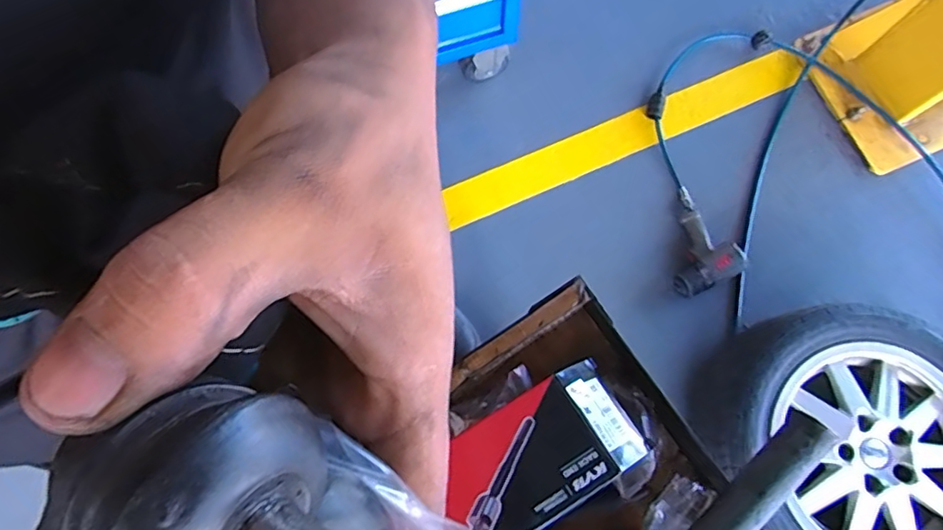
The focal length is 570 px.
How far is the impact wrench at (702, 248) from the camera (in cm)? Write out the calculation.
Edge pixels: (684, 186), (684, 297)
Actual size across the line of sight ≈ 24.7 cm
Size in the image = 297 - 186 = 111 px
Depth = focal length * actual size / size in the image = 570 * 24.7 / 111 = 126.8 cm
